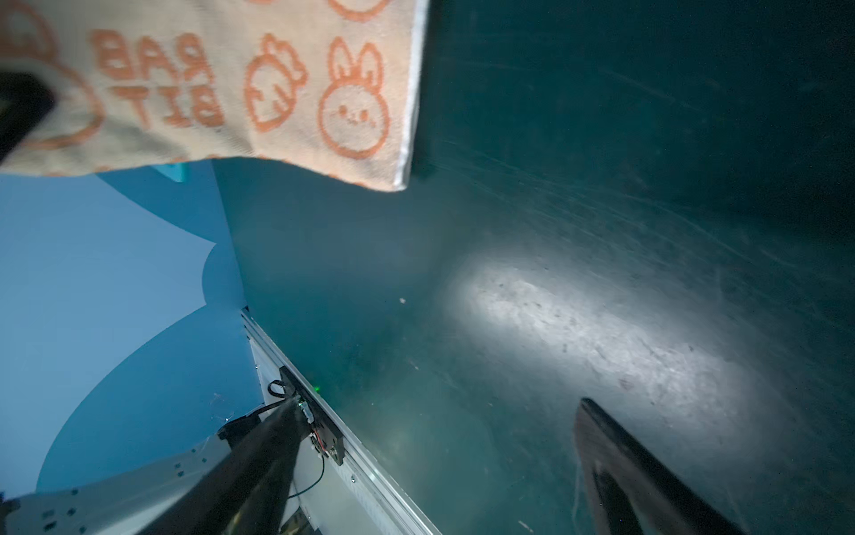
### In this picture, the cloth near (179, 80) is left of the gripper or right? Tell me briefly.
To center on the cloth near (179, 80), the arm must translate left.

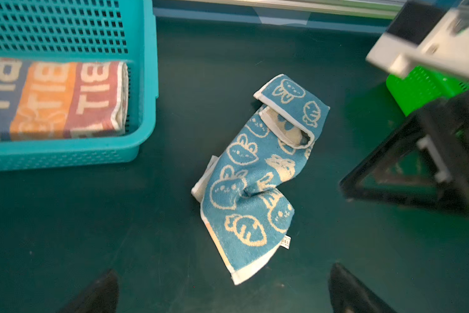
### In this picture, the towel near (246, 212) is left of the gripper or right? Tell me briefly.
To center on the towel near (246, 212), the arm must translate right.

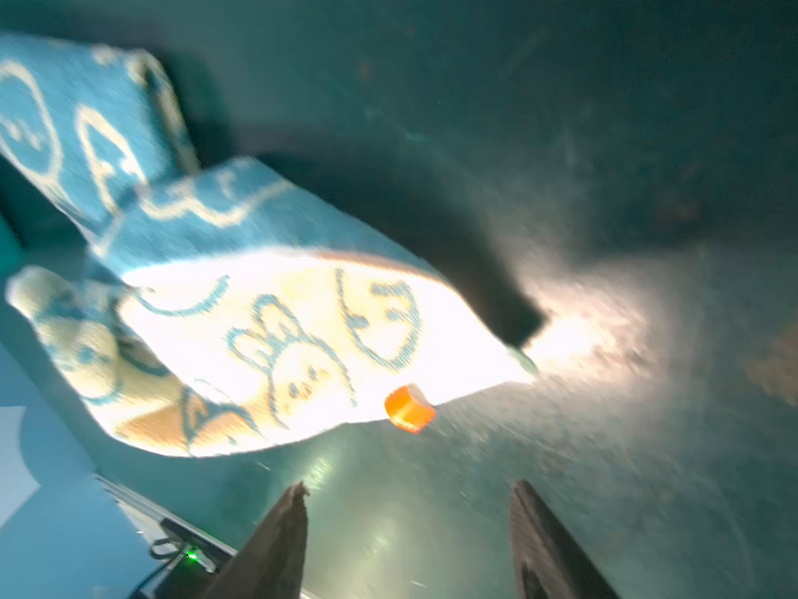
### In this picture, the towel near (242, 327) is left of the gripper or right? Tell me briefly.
To center on the towel near (242, 327), the arm must translate left.

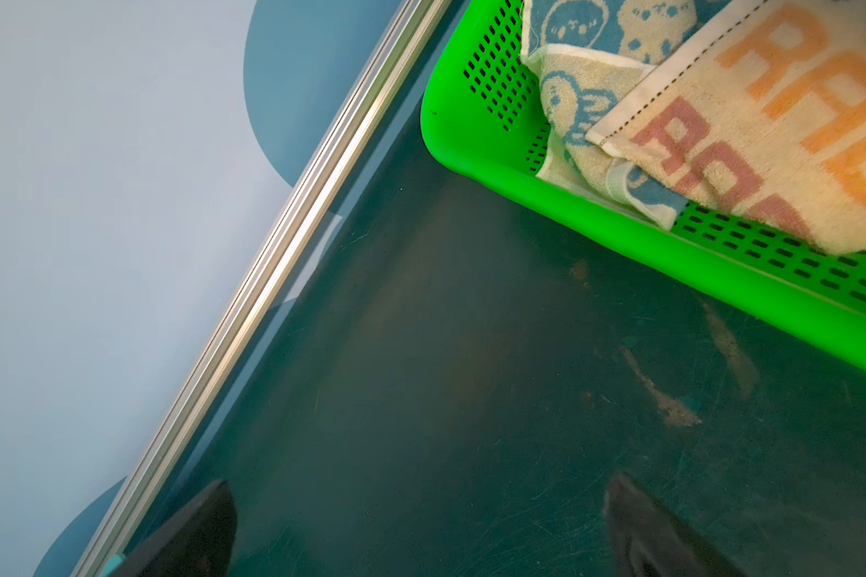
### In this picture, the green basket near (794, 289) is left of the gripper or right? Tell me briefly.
To center on the green basket near (794, 289), the arm must translate right.

